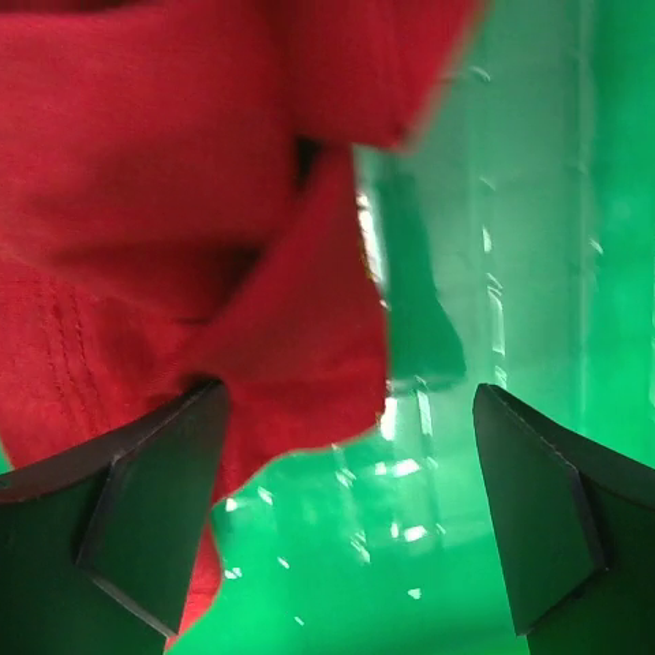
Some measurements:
The left/right displacement of the red cloth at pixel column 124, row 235 relative to the tool tip is 4.3 centimeters left.
The distance between the lens and the red cloth is 10.6 centimeters.
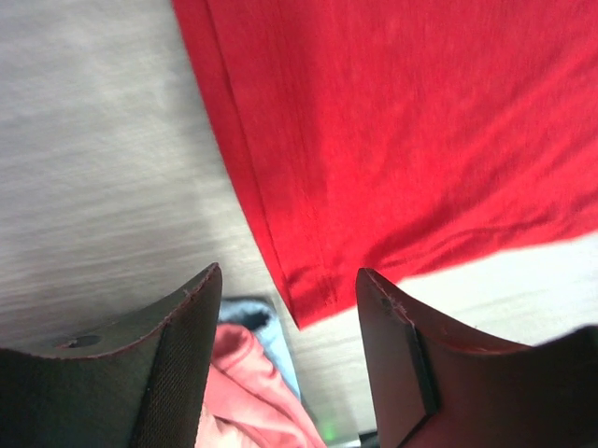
The left/right displacement of the red cloth at pixel column 402, row 137 relative to the tool tip is 5.1 centimeters right.
The distance between the lens and the red cloth at pixel column 402, row 137 is 16.8 centimeters.
